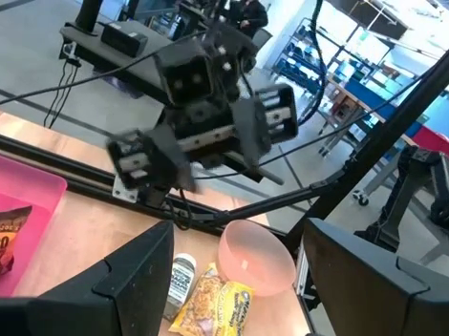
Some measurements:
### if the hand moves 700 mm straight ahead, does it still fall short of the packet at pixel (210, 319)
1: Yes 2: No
2: No

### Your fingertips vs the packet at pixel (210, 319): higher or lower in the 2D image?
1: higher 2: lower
1: higher

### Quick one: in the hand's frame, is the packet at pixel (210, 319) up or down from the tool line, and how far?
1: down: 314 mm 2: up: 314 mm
1: down: 314 mm

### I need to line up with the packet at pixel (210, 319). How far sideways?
left: 7 mm

